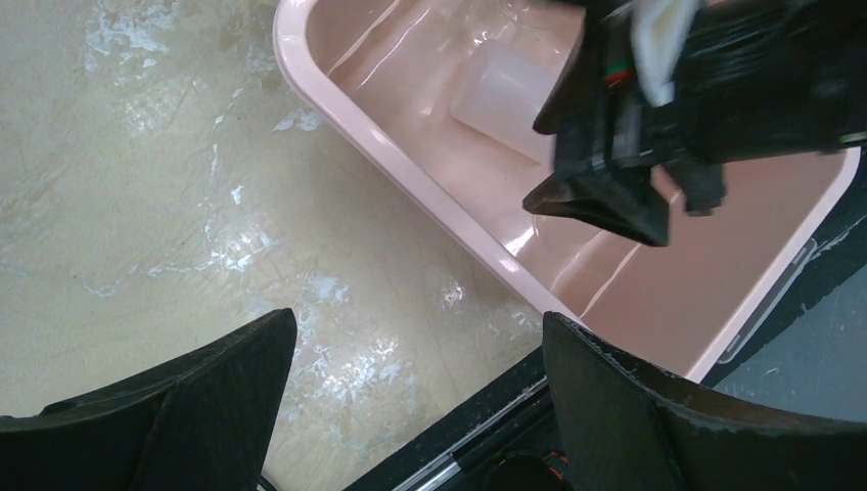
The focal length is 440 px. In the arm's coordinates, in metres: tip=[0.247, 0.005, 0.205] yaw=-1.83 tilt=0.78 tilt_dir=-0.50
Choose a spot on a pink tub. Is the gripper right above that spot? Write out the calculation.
Pink tub: at (371, 53)
Spot straight below the gripper: (368, 258)
Error right in the image ≈ 0.002 m
Error up in the image ≈ 0.149 m
Image right, in the arm's axes = (cos(yaw), sin(yaw)) = (cos(-1.83), sin(-1.83)) = (-0.256, -0.967)
Image up, in the arm's axes = (-sin(yaw), cos(yaw)) = (0.967, -0.256)
Move = error right × image right + error up × image up = 0.002 × (-0.256, -0.967) + 0.149 × (0.967, -0.256) = (0.144, -0.040) m
New position = tip + move = (0.247, 0.005) + (0.144, -0.040) = (0.391, -0.035) m
Distance to move = √(0.144² + (-0.040)²) = 0.149 m
Lined up (within 0.02 m)? 0.149 ≥ 0.02, so no
